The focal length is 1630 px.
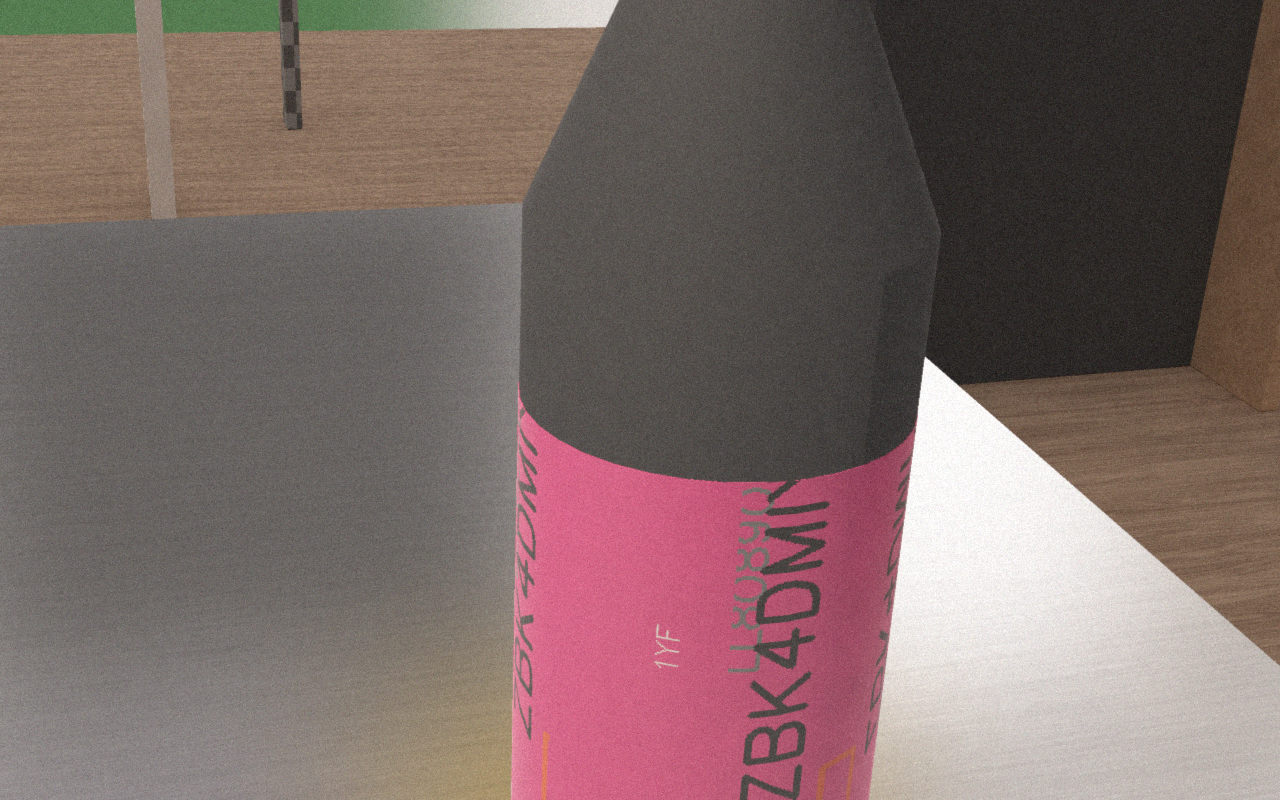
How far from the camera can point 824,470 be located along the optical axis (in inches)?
11.09

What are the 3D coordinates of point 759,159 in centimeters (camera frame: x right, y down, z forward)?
(1.9, -3.9, 26.3)

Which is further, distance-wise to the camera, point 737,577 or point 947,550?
point 947,550

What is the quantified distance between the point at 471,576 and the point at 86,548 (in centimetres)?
12.9

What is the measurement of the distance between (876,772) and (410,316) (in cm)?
36.8

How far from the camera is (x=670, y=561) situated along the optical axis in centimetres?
28.6

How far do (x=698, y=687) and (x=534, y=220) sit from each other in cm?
8.9

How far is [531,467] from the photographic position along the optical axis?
0.30m

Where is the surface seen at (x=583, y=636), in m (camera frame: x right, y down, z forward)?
(-0.010, 0.043, 0.300)

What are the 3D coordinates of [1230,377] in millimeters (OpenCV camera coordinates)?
(929, -35, 2570)

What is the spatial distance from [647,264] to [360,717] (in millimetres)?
241

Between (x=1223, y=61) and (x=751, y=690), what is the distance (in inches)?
93.81

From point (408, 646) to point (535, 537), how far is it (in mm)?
207

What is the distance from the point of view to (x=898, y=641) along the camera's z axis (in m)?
0.51

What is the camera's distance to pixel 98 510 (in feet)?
1.86

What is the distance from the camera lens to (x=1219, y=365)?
259.4 centimetres

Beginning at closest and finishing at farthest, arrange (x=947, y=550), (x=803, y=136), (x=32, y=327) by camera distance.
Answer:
(x=803, y=136)
(x=947, y=550)
(x=32, y=327)

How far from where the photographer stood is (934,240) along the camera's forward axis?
0.937 ft

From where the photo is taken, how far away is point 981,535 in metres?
0.58

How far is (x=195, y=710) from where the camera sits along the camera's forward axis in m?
0.46

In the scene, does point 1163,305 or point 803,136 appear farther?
point 1163,305

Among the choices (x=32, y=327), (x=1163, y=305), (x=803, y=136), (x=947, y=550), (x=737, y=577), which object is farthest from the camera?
(x=1163, y=305)

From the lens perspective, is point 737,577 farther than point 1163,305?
No
